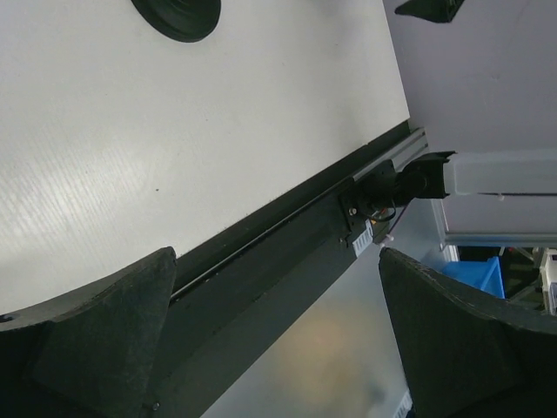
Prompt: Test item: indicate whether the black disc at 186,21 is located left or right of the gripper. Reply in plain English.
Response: My answer: left.

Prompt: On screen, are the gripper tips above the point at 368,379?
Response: Yep.

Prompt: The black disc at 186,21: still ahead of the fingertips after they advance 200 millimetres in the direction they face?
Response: yep

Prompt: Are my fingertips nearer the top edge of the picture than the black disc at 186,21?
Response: Nope.

